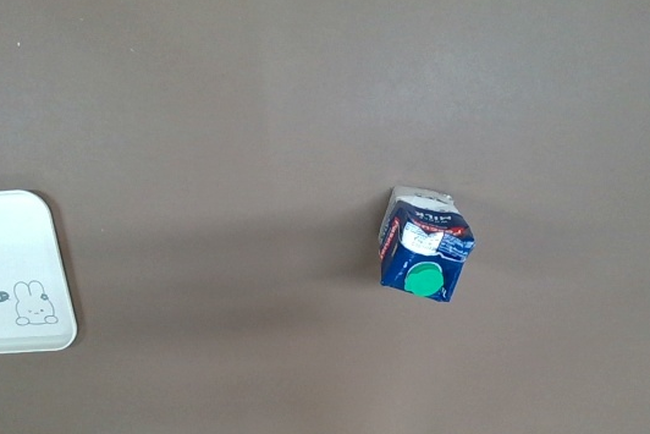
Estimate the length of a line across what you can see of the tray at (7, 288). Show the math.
Real size ≈ 22.7 cm
Opposite edges: (3, 191), (11, 352)
Apparent size = √((11 - 3)² + (352 - 191)²) = 161 px
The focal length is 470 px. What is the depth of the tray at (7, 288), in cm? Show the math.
Distance = focal length · real size / apparent size = 470 · 22.7 / 161 = 66.3 cm
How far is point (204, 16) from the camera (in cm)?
54.1
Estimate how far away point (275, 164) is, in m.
0.587
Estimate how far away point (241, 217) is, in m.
0.608
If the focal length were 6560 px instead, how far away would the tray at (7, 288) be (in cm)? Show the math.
Distance = focal length · real size / apparent size = 6560 · 22.7 / 161 = 924.9 cm
